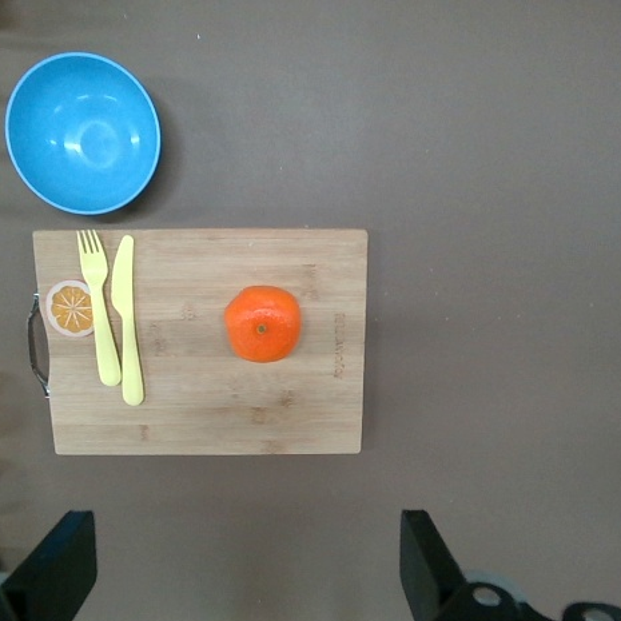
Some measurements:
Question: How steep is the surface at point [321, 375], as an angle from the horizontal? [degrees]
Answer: 1°

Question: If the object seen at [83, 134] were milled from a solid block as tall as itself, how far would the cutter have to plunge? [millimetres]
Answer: 41 mm

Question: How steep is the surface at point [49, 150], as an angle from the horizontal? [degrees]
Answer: 43°

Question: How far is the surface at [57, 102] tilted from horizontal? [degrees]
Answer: 43°

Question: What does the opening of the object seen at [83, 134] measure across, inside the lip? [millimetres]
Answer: 123 mm

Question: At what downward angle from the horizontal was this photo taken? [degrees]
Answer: 79°

